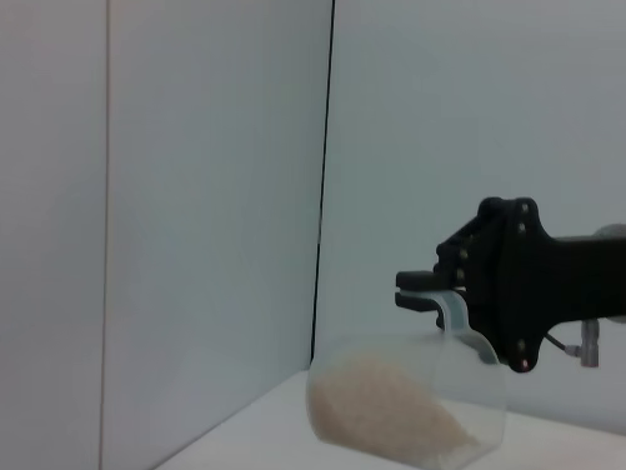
(1) Between the point at [44, 3] and the point at [569, 435], what's closest to the camera?
Solution: point at [44, 3]
(2) Looking at this photo, what's the depth of the point at [509, 244], in cm? Number only.
Solution: 42.9
(3) Is the point at [19, 65] nearer to the camera than the point at [329, 264], or the other way round?
Solution: point at [19, 65]
(4) How do the point at [596, 300] and the point at [51, 73] compare, which is closer to the camera?
Solution: point at [596, 300]
